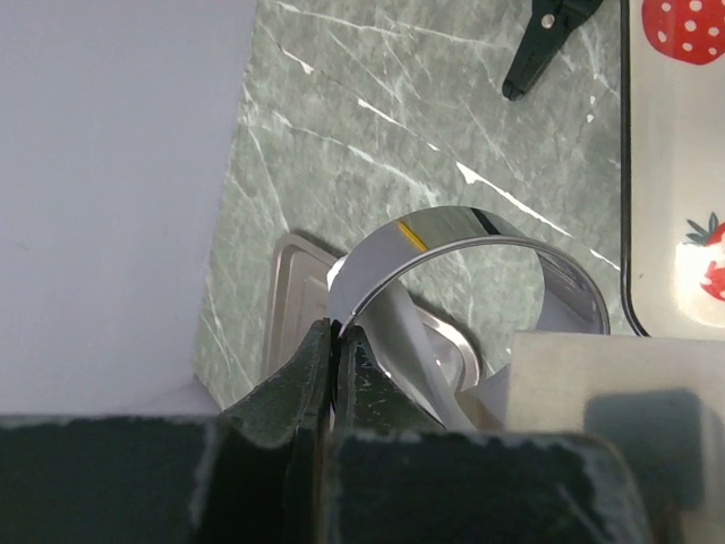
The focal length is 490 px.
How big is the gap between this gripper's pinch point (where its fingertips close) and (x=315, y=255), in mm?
352

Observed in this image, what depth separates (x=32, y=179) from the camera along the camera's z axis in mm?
442

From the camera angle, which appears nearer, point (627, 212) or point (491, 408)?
point (491, 408)

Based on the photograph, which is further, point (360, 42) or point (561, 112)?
point (360, 42)

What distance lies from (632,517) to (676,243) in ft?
0.98

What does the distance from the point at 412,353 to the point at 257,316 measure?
0.47m

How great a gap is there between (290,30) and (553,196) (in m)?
0.29

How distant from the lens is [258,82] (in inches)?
19.75

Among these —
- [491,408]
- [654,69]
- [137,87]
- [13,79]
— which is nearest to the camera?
[491,408]

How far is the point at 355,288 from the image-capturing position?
0.445ft

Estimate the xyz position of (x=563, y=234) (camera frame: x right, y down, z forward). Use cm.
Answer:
(13.4, -2.5, 32.6)

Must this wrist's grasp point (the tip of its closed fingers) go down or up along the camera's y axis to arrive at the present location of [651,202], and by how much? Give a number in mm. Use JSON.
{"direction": "up", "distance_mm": 59}

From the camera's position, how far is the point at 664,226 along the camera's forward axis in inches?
11.05

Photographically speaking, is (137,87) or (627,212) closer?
(627,212)

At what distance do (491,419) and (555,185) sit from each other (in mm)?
215

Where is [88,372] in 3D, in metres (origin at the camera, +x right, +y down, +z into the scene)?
(-0.358, 0.131, 0.635)

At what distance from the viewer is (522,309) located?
1.177 ft

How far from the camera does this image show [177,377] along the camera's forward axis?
2.513ft

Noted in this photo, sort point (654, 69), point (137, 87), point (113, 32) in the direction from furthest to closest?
point (137, 87) > point (113, 32) > point (654, 69)

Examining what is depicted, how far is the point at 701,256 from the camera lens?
0.27m

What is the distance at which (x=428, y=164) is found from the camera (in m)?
0.39

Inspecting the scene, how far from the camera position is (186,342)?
0.73m

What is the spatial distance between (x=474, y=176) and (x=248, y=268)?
1.066 ft

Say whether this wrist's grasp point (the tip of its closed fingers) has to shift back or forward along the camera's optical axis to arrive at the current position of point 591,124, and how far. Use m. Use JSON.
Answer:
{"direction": "forward", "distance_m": 0.150}

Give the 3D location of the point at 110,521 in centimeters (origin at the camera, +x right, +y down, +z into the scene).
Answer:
(-1.6, 1.5, 3.0)

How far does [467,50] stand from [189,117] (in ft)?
0.99

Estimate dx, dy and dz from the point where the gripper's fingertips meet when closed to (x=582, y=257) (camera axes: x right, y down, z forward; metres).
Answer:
(0.151, -0.028, 0.172)
